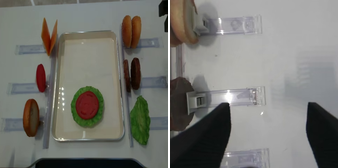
> How far do the arm's fingertips sit from the patties @ column 173, row 105 in inches?
Estimated at 8.2 inches.
